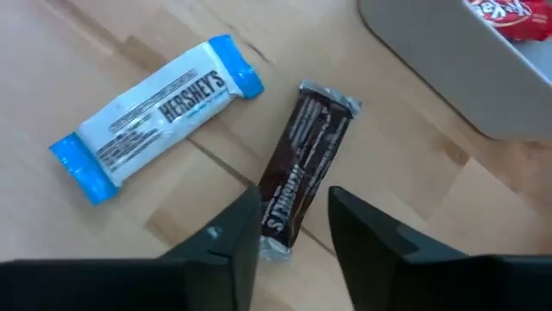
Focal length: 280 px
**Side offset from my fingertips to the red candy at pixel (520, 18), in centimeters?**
11.1 cm to the right.

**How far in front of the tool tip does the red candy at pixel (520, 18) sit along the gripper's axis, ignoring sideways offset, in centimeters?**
Approximately 5.7 cm.

